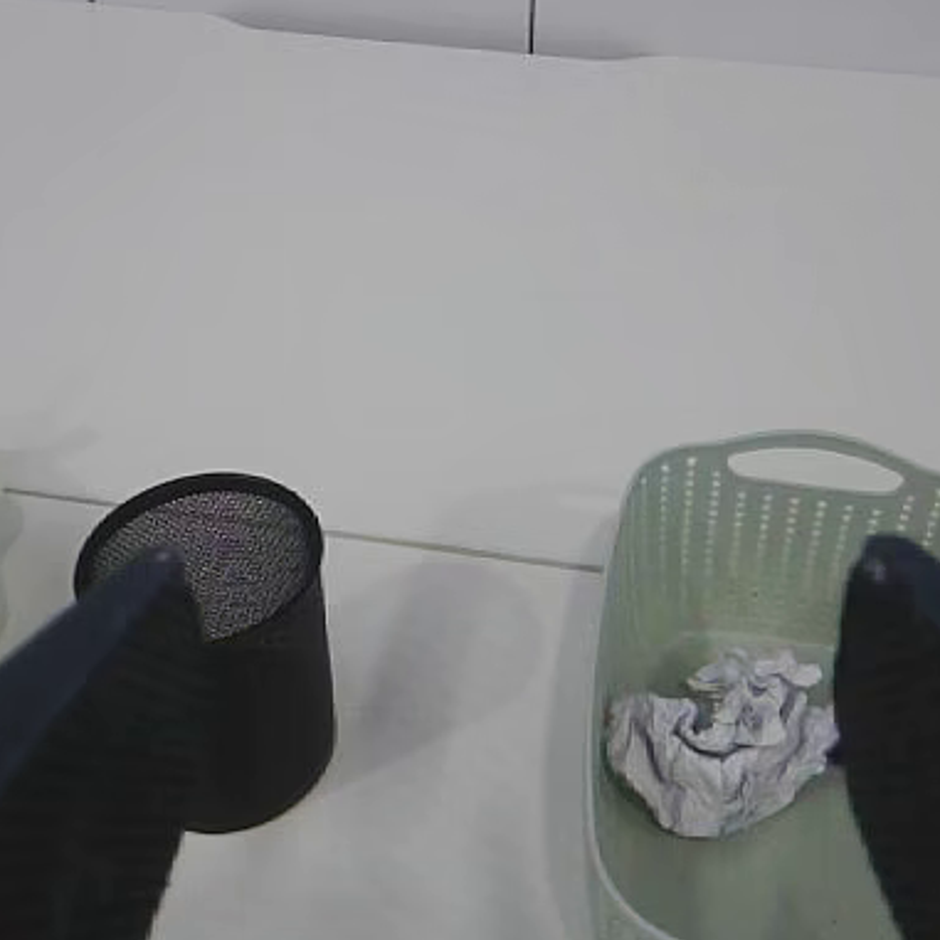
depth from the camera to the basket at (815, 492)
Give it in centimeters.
Approximately 49.1 cm.
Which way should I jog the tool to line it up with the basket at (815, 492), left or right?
I'd say right.
